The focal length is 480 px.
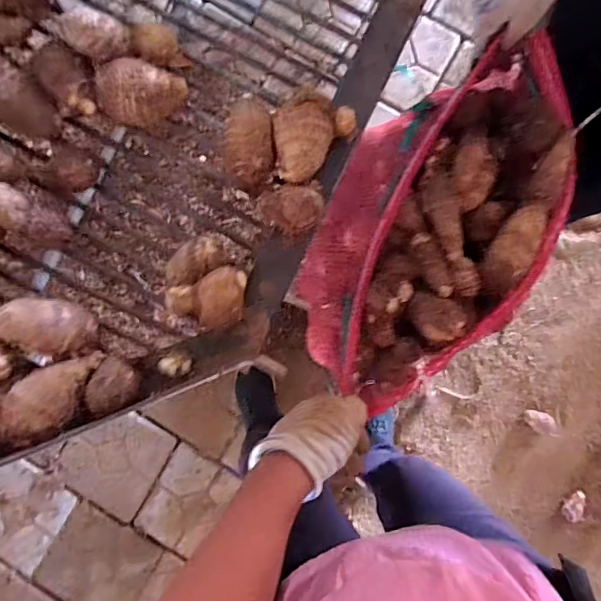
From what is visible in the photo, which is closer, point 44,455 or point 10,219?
point 10,219

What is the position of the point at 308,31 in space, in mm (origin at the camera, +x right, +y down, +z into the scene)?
(7, -234, 417)

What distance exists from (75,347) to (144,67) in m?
0.23

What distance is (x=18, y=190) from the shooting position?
15.19 inches

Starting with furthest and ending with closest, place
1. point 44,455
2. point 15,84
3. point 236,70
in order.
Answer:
point 44,455 → point 236,70 → point 15,84

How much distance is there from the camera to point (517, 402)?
4.105 ft

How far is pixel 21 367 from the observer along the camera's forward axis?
1.260ft

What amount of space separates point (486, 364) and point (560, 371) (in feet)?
0.69

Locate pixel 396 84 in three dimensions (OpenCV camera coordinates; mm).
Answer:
(257, -576, 1281)

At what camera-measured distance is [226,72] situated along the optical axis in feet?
1.36

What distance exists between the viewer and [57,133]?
39.8 centimetres

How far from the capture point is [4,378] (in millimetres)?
370

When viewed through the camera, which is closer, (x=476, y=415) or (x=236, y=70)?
(x=236, y=70)

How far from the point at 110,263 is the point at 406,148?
32.2 cm

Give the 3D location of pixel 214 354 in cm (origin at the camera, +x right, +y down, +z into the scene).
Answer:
(-7.6, 4.8, 42.8)

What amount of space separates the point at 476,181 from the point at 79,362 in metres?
0.41

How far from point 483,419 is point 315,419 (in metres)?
0.95

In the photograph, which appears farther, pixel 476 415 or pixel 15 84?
pixel 476 415

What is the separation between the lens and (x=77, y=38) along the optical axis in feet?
1.20

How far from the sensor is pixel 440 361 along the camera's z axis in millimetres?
481

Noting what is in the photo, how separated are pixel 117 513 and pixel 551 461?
1.13 meters

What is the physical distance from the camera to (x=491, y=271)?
1.671ft

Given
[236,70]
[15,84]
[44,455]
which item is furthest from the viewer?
[44,455]
